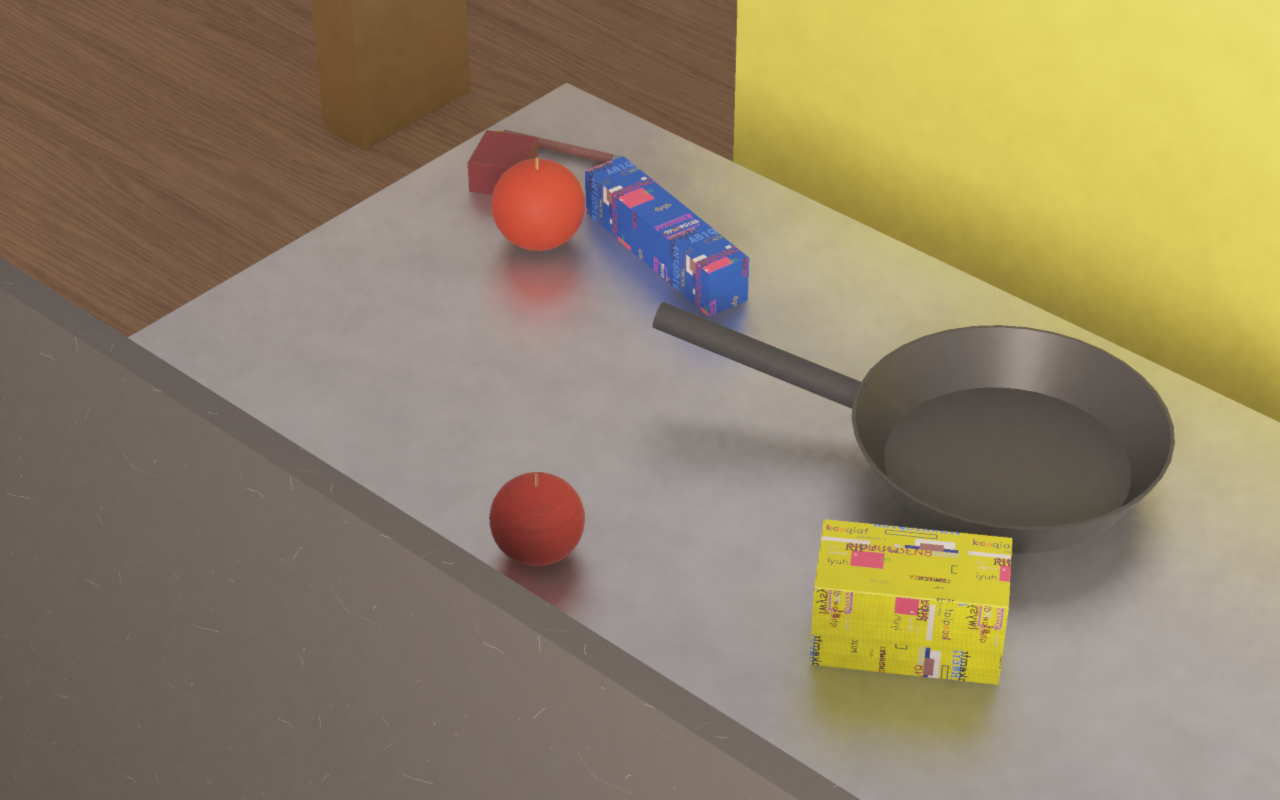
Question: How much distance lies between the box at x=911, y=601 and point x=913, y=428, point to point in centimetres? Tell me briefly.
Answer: I'd say 27 cm.

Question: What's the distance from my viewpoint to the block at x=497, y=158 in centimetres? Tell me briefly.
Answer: Somewhere near 212 cm.

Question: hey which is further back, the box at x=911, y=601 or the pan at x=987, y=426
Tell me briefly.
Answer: Probably the pan.

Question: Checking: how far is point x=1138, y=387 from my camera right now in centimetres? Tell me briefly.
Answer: 186 cm, roughly.

